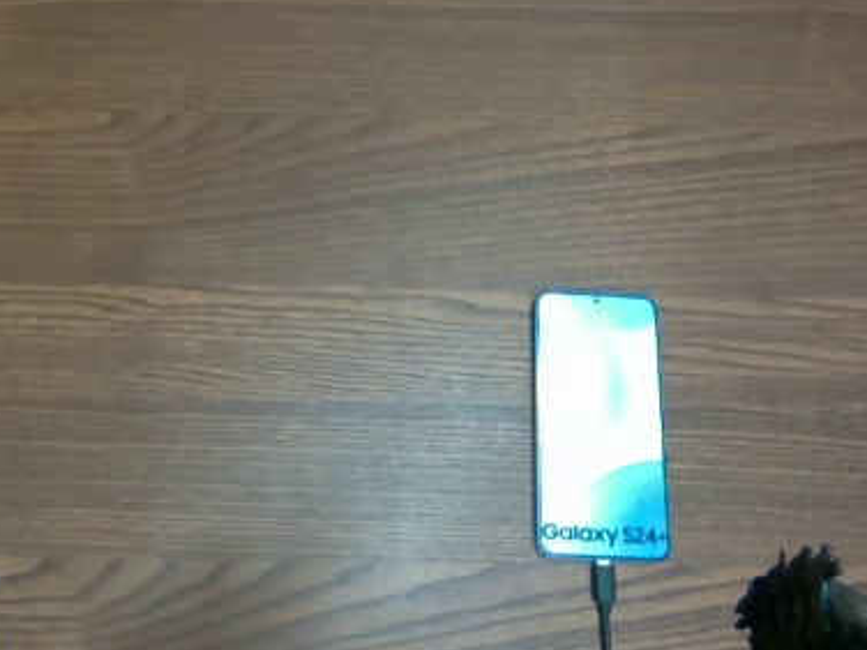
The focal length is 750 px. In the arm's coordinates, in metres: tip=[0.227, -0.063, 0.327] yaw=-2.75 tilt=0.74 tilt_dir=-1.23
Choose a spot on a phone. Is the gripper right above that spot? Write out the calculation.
Phone: pixel (598, 360)
Spot straight below the gripper: (315, 577)
Gap right in the picture ≈ 0.167 m
Gap up in the picture ≈ 0.128 m
Picture right, in the arm's axes = (cos(yaw), sin(yaw)) = (cos(-2.75), sin(-2.75)) = (-0.924, -0.382)
Picture up, in the arm's axes = (-sin(yaw), cos(yaw)) = (0.382, -0.924)
Move = gap right × picture right + gap up × picture up = 0.167 × (-0.924, -0.382) + 0.128 × (0.382, -0.924) = (-0.105, -0.182) m
Goal = tip + move = (0.227, -0.063) + (-0.105, -0.182) = (0.122, -0.245) m
Distance to move = √((-0.105)² + (-0.182)²) = 0.210 m
Lined up (within 0.02 m)? 0.210 ≥ 0.02, so no
